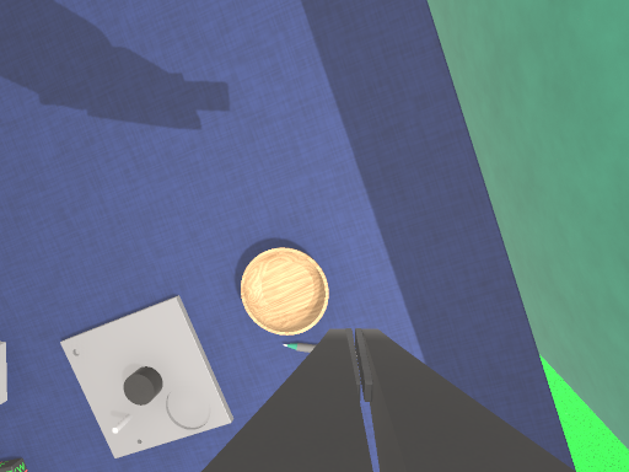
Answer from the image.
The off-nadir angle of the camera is 12 degrees.
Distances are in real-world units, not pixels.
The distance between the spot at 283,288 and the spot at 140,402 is 0.201 m.
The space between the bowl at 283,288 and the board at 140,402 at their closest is 0.075 m.
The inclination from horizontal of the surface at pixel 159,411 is 1 degree.
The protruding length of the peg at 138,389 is 0.018 m.
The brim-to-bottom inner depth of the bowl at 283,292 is 0.017 m.
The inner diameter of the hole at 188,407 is 0.053 m.
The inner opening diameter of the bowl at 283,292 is 0.082 m.
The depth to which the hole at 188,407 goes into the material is 0.004 m.
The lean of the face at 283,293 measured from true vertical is 90 degrees.
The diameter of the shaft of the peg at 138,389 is 0.036 m.
